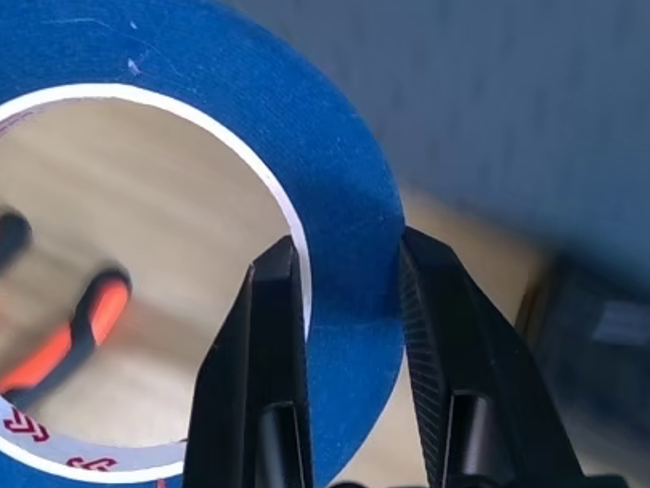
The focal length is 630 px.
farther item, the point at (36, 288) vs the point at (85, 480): the point at (36, 288)
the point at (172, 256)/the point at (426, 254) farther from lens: the point at (172, 256)
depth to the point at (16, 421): 136 mm
